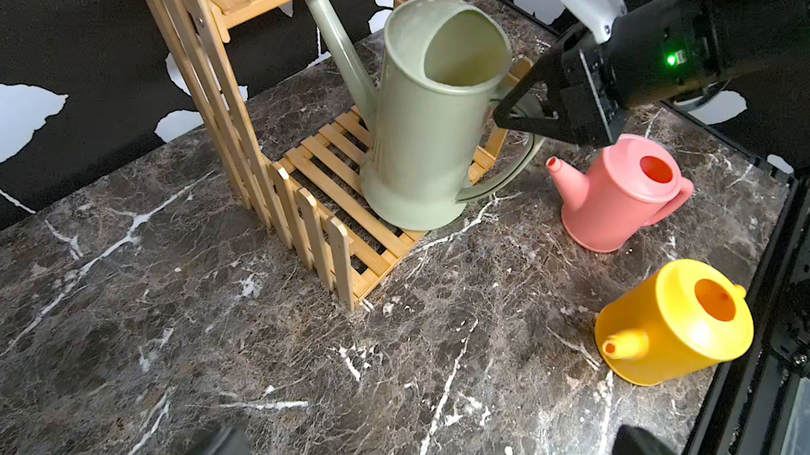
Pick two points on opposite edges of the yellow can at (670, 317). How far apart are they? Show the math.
True size ≈ 9.9 cm
Edge pixels: (655, 272), (689, 373)
Apparent size = √((689 − 655)² + (373 − 272)²) = 107 px
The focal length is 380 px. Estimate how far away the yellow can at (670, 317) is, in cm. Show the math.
Distance = focal length × true size / apparent size = 380 × 9.9 / 107 = 35.2 cm
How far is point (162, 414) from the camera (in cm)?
36.3
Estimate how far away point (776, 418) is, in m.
0.438
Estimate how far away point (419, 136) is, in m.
0.350
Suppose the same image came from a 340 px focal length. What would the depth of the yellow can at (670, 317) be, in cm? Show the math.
Distance = focal length × true size / apparent size = 340 × 9.9 / 107 = 31.5 cm
